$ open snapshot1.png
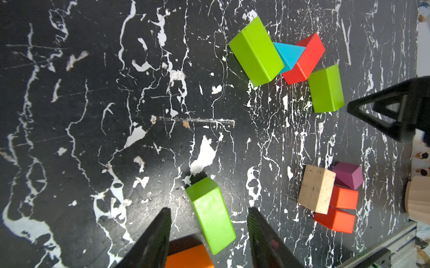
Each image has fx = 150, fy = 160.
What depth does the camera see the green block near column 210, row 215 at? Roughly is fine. It's 143 millimeters away.
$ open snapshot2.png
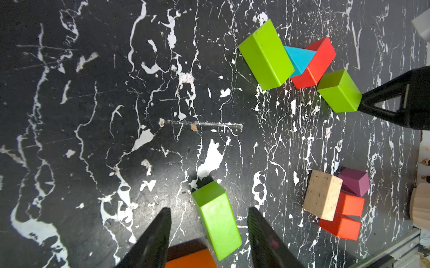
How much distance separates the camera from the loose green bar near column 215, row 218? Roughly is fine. Around 141 millimeters.
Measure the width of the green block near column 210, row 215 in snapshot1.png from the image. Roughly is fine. The green block near column 210, row 215 in snapshot1.png: about 30 millimeters.
